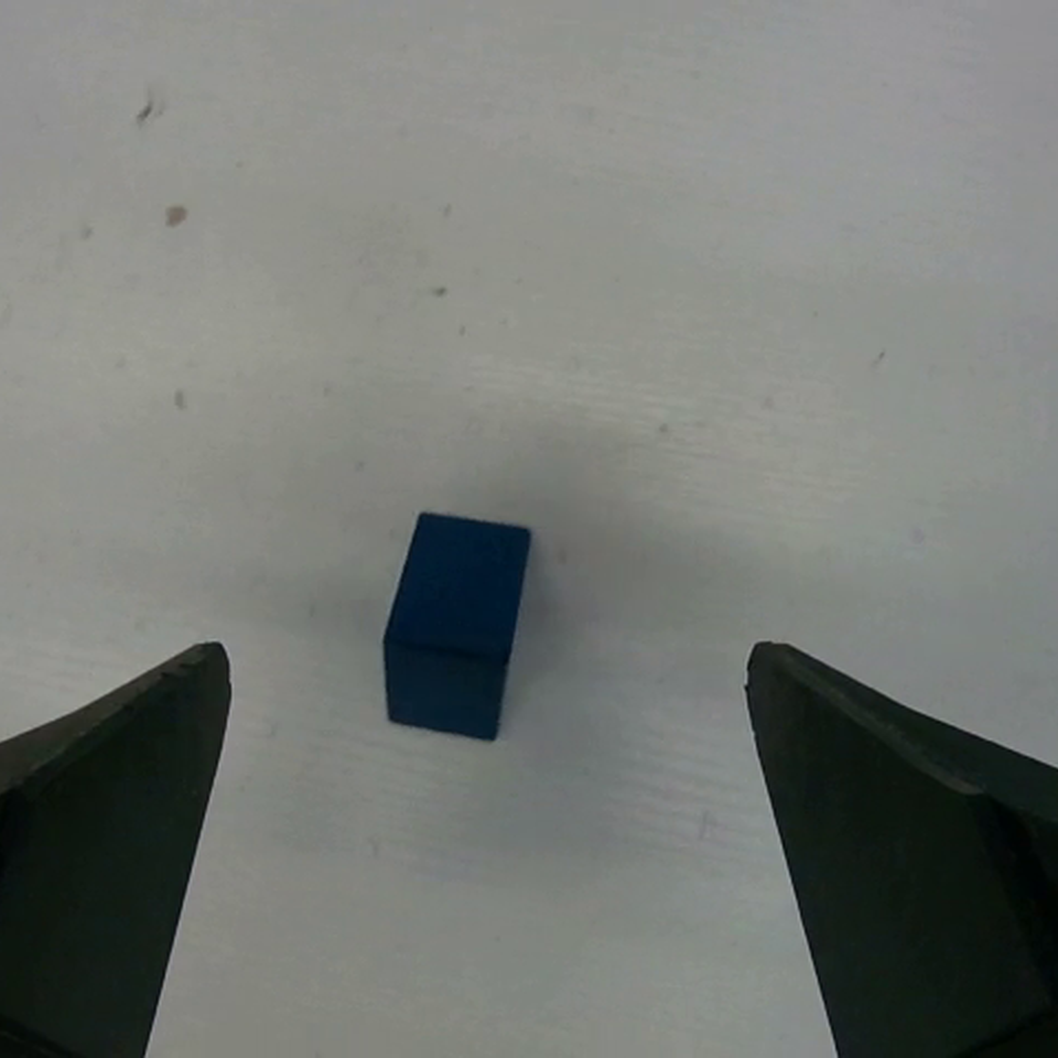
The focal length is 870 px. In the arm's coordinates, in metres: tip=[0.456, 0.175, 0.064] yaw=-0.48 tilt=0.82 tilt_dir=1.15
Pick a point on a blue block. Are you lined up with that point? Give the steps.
Blue block: at (450, 629)
Where the gripper would land, going straight down: (509, 606)
Gap right in the image ~ -0.013 m
Gap up in the image ~ -0.005 m
Image right, in the arm's axes = (cos(yaw), sin(yaw)) = (cos(-0.48), sin(-0.48)) = (0.887, -0.462)
Image up, in the arm's axes = (-sin(yaw), cos(yaw)) = (0.462, 0.887)
Move = gap right * image right + gap up * image up = -0.013 * (0.887, -0.462) + (-0.005) * (0.462, 0.887) = (-0.014, 0.002) m
Goal = tip + move = (0.456, 0.175) + (-0.014, 0.002) = (0.442, 0.177) m
Length of the move = sqrt((-0.014)**2 + 0.002**2) = 0.014 m
Lined up (within 0.02 m)? 0.014 < 0.02, so yes
